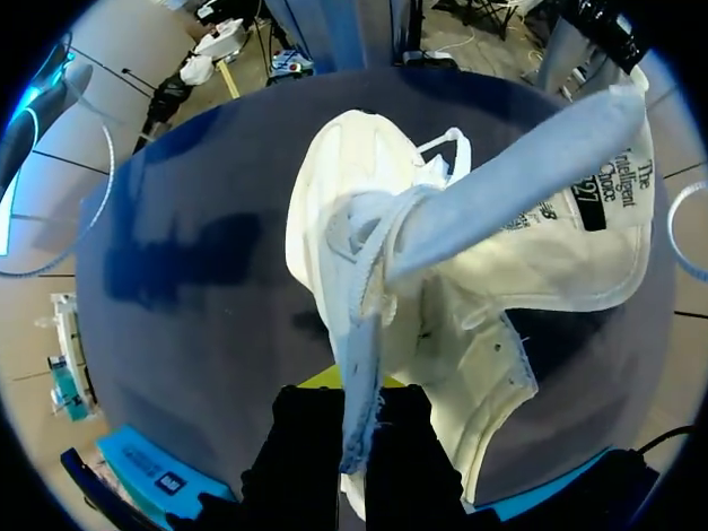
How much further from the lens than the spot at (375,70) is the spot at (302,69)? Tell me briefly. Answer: The spot at (302,69) is farther by 0.459 m.
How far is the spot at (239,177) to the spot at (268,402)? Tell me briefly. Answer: approx 0.270 m
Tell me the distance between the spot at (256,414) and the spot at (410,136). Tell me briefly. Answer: roughly 0.370 m
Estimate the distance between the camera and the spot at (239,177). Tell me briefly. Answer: It's 0.251 m away.
